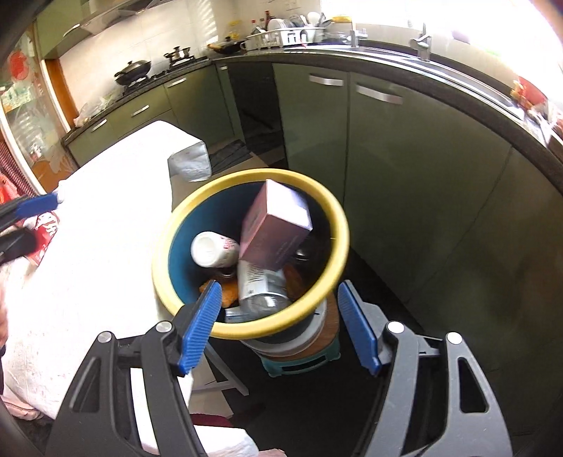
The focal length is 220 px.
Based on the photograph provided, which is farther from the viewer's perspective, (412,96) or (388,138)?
(388,138)

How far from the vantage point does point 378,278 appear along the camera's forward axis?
800 mm

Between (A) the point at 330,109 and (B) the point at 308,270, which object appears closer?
(B) the point at 308,270

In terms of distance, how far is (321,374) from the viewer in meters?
0.631

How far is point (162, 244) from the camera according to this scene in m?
0.245

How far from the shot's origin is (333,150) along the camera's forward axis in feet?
2.119

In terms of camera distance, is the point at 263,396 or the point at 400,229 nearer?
the point at 400,229

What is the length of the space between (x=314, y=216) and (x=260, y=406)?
28.50 inches

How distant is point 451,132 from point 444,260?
1.012 feet

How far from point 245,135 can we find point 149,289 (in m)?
1.403

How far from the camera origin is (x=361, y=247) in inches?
30.91

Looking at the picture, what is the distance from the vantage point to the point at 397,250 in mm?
590

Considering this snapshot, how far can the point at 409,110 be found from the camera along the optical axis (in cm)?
32.4

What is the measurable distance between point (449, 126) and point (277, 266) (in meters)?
0.384

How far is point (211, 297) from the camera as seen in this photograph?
103 mm

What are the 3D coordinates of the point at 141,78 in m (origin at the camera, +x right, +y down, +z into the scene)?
(-1.074, -1.196, 1.116)

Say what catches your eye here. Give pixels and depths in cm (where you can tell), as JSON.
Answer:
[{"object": "yellow-rimmed bin", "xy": [195, 212], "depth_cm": 29.8}, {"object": "white bottle", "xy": [215, 250], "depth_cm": 26.7}, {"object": "clear plastic bottle", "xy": [257, 288]}, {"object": "small stool", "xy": [303, 359]}, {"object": "white-clothed table", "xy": [106, 225], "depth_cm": 22.0}, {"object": "pink box", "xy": [278, 225], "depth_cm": 22.8}]

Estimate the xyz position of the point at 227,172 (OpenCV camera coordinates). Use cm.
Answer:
(-35.7, -40.4, 142.3)
